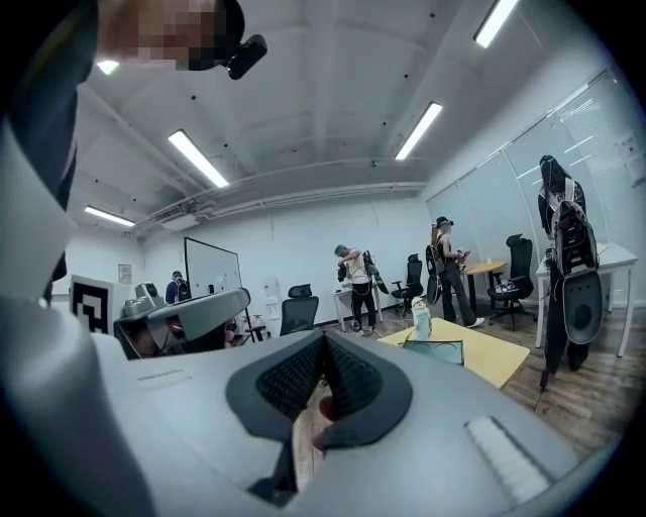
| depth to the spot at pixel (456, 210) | 2.26 meters. |
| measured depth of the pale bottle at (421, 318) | 0.59 meters. |
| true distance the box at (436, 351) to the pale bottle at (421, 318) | 0.19 meters. |
